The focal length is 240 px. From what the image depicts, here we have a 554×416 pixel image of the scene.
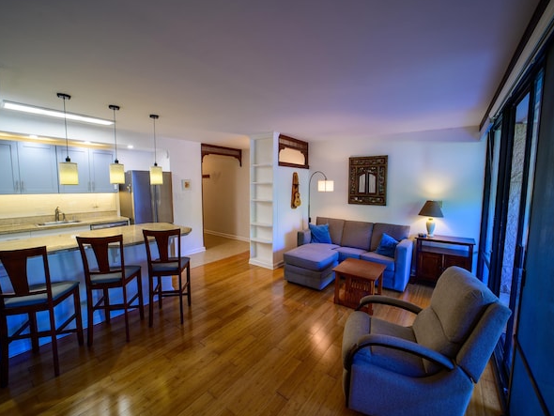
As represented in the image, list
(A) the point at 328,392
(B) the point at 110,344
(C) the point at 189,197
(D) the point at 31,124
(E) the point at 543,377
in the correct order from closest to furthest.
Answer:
(E) the point at 543,377, (A) the point at 328,392, (B) the point at 110,344, (D) the point at 31,124, (C) the point at 189,197

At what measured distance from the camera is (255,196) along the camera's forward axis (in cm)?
505

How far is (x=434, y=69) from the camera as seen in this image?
6.45 feet

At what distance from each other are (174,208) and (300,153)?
3.11 meters

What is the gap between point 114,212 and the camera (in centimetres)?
528

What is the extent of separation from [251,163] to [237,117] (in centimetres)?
142

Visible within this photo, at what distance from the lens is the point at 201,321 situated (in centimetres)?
291

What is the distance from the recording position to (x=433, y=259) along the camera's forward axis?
383cm

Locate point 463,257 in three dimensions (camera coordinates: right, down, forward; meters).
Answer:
(2.82, 0.75, 3.57)

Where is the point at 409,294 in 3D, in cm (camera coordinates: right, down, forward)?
(205, 133, 366)

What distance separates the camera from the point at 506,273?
230 cm

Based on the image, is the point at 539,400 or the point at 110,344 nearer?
the point at 539,400

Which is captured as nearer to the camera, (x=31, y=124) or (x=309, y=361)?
(x=309, y=361)

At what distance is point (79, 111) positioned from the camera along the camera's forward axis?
3290 millimetres

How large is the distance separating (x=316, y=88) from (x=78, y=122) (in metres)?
3.98

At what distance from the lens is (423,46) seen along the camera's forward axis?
65.0 inches

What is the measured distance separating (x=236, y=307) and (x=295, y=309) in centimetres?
79

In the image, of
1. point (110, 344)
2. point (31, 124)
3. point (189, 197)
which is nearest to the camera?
point (110, 344)

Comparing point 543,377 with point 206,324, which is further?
point 206,324

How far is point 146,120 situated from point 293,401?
4025 millimetres

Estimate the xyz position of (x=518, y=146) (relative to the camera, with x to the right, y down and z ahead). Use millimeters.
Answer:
(2312, -585, 2238)

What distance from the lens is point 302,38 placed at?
5.20 ft

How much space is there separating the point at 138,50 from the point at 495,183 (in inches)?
166
